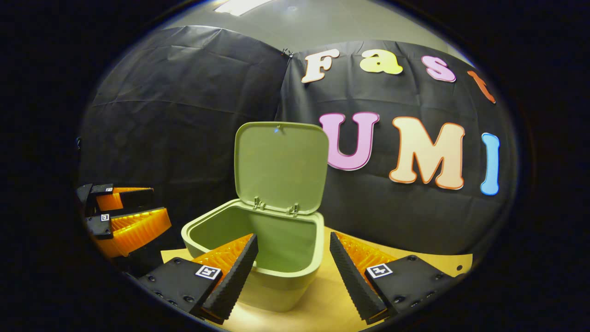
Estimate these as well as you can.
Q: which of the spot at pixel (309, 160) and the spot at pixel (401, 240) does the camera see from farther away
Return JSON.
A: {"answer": "spot at pixel (401, 240)"}
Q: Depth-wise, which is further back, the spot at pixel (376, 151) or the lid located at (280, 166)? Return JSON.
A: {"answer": "spot at pixel (376, 151)"}
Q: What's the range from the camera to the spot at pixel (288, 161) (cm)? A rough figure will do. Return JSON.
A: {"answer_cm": 29}
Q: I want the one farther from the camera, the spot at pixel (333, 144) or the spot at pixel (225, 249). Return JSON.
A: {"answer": "spot at pixel (333, 144)"}
